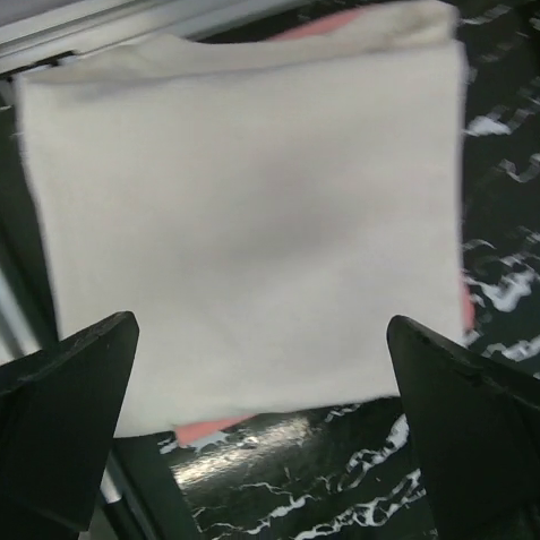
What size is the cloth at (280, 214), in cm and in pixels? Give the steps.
Real span: about 25.8 cm
Endpoints: (47, 251), (458, 187)
Apparent span = sqrt((458 - 47)^2 + (251 - 187)^2) = 416 px
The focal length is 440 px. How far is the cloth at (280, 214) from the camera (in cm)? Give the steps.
Depth = focal length * real span / apparent span = 440 * 25.8 / 416 = 27.3 cm
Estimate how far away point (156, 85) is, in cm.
25.3
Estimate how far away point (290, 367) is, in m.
0.295
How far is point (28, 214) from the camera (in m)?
0.283
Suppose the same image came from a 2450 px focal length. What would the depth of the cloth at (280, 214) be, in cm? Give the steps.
Depth = focal length * real span / apparent span = 2450 * 25.8 / 416 = 151.9 cm
